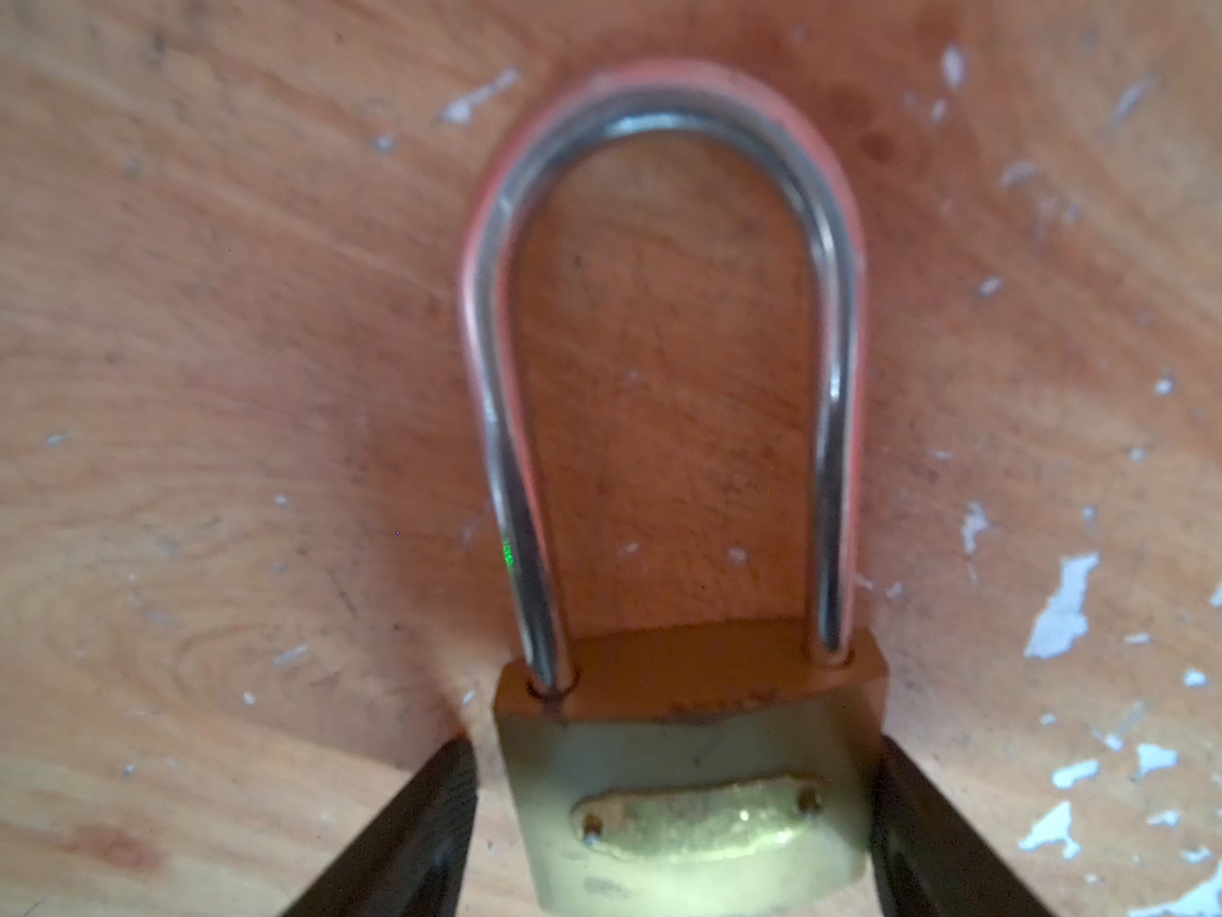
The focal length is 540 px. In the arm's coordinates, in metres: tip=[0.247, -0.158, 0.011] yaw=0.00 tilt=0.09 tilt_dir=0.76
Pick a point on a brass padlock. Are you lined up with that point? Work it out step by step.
Brass padlock: at (692, 860)
Where the gripper would land: (658, 768)
Error right in the picture ≈ 0.004 m
Error up in the picture ≈ 0.000 m
Picture right, in the arm's axes = (cos(yaw), sin(yaw)) = (cos(0.00), sin(0.00)) = (1.000, 0.000)
Picture up, in the arm's axes = (-sin(yaw), cos(yaw)) = (0.000, 1.000)
Move = error right × picture right + error up × picture up = 0.004 × (1.000, 0.000) + 0.000 × (0.000, 1.000) = (0.004, 0.000) m
New position = tip + move = (0.247, -0.158) + (0.004, 0.000) = (0.251, -0.158) m
Distance to move = √(0.004² + 0.000²) = 0.004 m
Lined up (within 0.02 m)? 0.004 < 0.02, so yes
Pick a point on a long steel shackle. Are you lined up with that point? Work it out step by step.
Long steel shackle: at (502, 414)
Where the gripper would land: (658, 768)
Error right in the picture ≈ -0.020 m
Error up in the picture ≈ 0.062 m
Picture right, in the arm's axes = (cos(yaw), sin(yaw)) = (cos(0.00), sin(0.00)) = (1.000, 0.000)
Picture up, in the arm's axes = (-sin(yaw), cos(yaw)) = (0.000, 1.000)
Move = error right × picture right + error up × picture up = -0.020 × (1.000, 0.000) + 0.062 × (0.000, 1.000) = (-0.020, 0.062) m
New position = tip + move = (0.247, -0.158) + (-0.020, 0.062) = (0.227, -0.096) m
Distance to move = √((-0.020)² + 0.062²) = 0.065 m
Lined up (within 0.02 m)? 0.065 ≥ 0.02, so no
